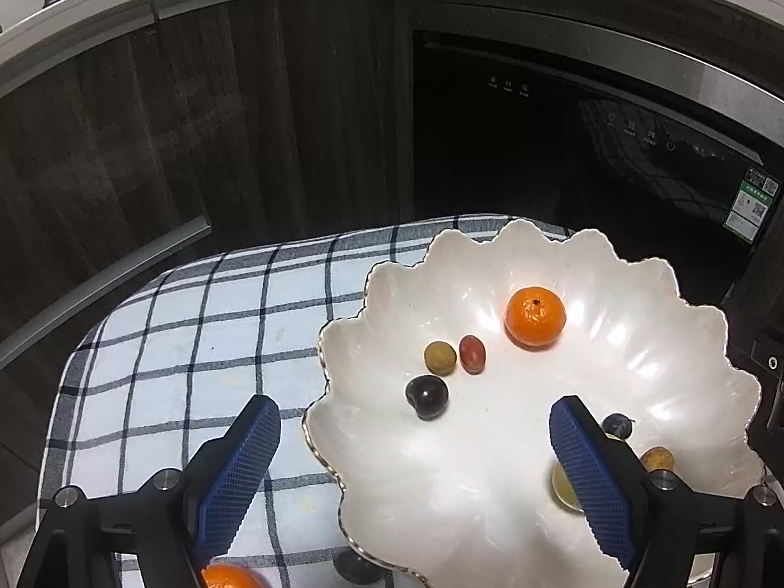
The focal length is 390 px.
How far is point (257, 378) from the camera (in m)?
0.280
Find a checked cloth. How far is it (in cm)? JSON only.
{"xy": [158, 380], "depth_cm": 27.2}
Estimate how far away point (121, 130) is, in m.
0.375
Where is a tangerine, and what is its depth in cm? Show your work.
Location: (534, 317)
Edge pixels: (522, 345), (547, 289)
Size in the image = √((547 - 522)² + (345 - 289)²) = 61 px
True size ≈ 4.5 cm
Distance = focal length × true size / size in the image = 390 × 4.5 / 61 = 28.8 cm
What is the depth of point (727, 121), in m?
0.293
